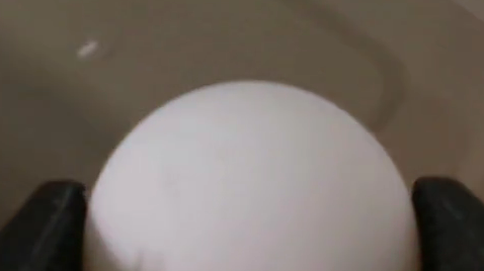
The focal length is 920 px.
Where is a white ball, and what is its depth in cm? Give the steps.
Location: (252, 236)
Opposite edges: (88, 220), (413, 220)
Size in pixels = 413 - 88 = 325 px
Physical size ≈ 3.7 cm
Distance from the camera = focal length · physical size / size in pixels = 920 · 3.7 / 325 = 10.5 cm
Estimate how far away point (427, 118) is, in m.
0.278
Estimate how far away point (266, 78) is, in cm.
28.5
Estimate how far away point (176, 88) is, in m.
0.288
